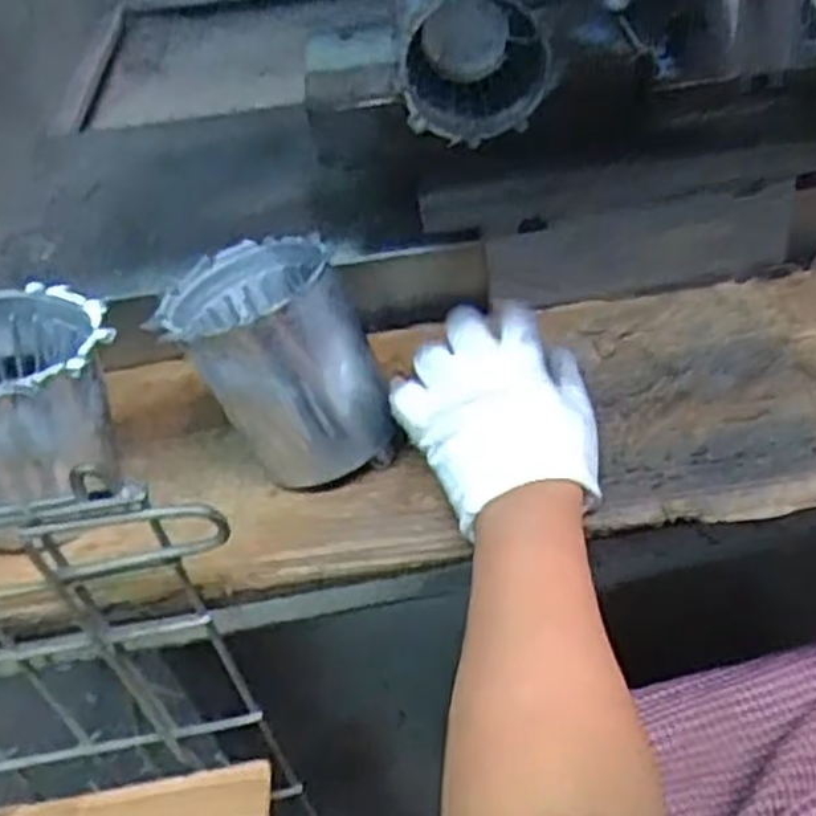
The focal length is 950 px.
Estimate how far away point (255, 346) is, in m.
0.497
